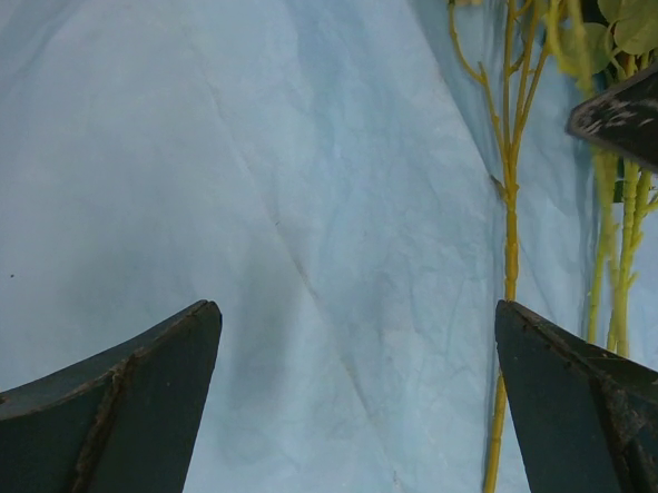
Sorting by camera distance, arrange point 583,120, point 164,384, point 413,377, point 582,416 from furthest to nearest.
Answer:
point 413,377 > point 583,120 > point 164,384 > point 582,416

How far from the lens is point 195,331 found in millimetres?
130

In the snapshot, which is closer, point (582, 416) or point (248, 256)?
point (582, 416)

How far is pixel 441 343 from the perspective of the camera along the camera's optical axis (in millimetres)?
258

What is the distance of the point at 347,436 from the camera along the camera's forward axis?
23.7 cm

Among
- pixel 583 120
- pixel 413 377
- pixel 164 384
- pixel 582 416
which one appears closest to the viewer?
pixel 582 416

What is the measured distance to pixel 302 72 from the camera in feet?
0.86

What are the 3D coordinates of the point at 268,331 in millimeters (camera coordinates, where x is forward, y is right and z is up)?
(234, -29, -41)

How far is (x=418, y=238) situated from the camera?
26.5cm

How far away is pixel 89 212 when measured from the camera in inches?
8.67

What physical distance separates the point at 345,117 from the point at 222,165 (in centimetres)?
7.3

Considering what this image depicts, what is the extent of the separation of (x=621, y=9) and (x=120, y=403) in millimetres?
336

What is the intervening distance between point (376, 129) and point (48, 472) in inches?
9.15

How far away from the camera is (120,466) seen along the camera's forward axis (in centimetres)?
9.0

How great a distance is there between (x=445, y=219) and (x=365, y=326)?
78mm

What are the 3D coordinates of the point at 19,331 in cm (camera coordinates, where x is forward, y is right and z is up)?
(20.5, -12.8, -3.5)

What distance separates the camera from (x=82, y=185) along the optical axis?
221mm

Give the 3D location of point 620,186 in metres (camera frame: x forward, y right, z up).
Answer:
(0.297, 0.187, 0.039)

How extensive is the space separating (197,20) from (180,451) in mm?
214

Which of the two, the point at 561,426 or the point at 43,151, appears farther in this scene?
the point at 43,151

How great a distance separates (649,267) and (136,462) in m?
0.34

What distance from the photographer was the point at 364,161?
0.26m

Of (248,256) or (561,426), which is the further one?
(248,256)
